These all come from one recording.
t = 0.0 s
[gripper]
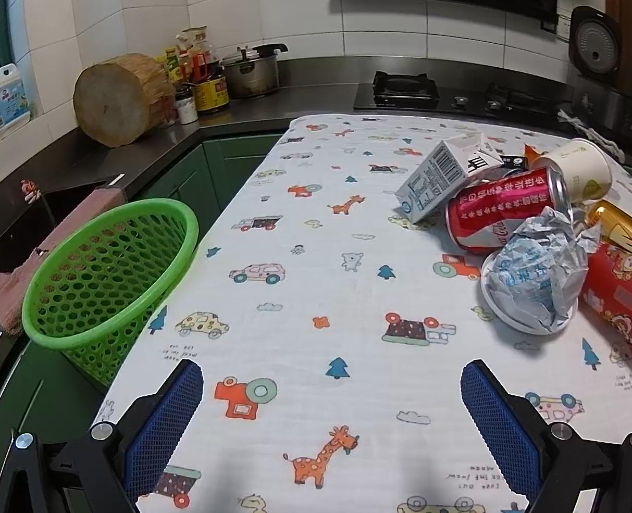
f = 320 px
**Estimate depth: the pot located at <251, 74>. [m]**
0.999

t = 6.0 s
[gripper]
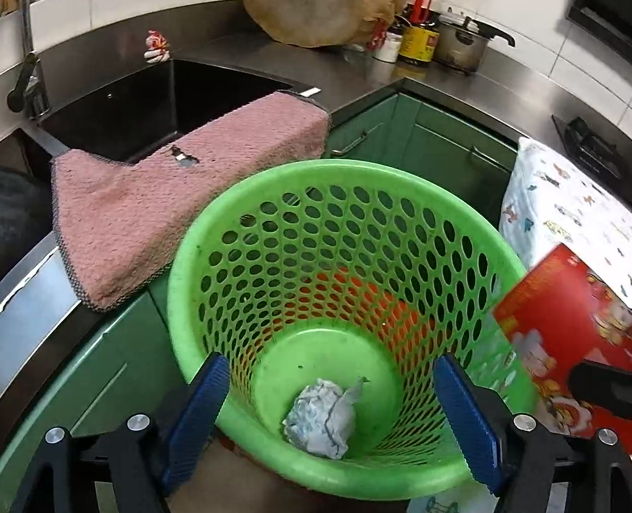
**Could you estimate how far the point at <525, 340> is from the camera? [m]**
0.120

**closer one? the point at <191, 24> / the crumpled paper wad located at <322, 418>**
crumpled paper wad located at <322, 418>

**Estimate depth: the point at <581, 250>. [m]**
0.295

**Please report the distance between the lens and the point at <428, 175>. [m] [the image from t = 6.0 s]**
0.777

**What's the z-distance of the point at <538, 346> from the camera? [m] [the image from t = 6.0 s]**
0.113

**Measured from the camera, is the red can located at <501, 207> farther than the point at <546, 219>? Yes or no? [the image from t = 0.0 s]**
Yes

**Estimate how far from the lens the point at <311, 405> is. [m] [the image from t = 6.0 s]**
0.326

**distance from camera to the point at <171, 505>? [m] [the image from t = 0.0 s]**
0.140

